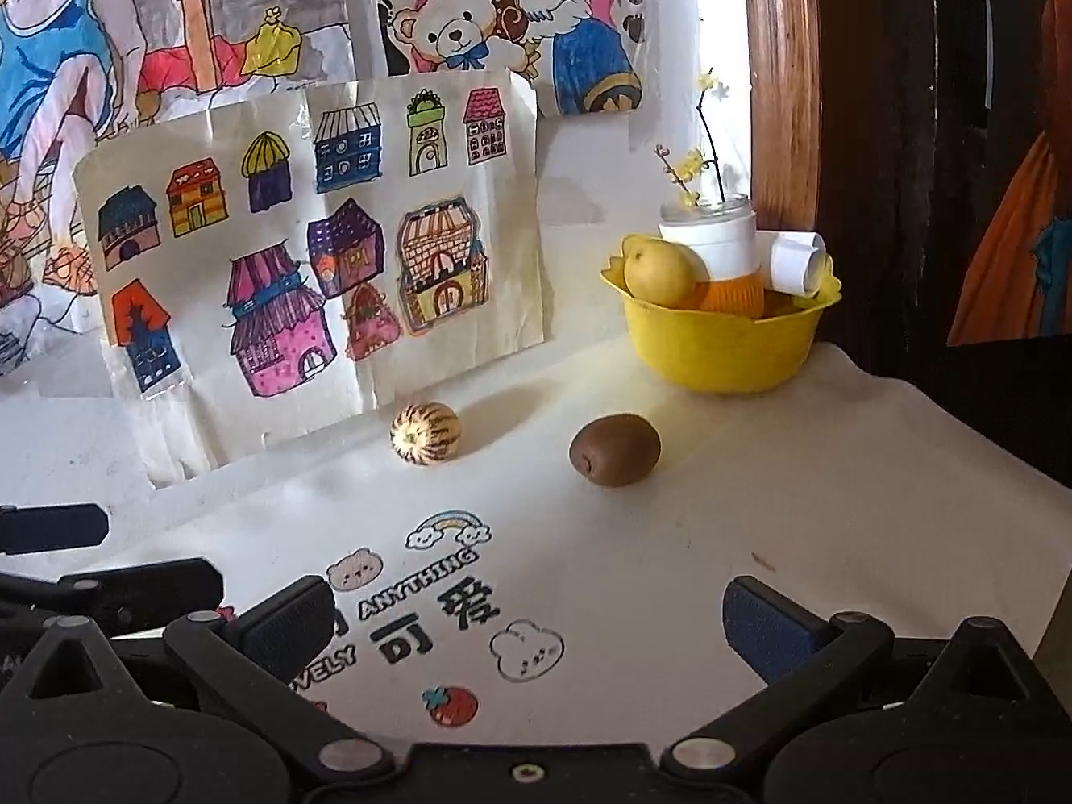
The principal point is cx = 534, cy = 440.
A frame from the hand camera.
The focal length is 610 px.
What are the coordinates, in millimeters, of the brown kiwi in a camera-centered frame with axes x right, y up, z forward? (61, -9, 410)
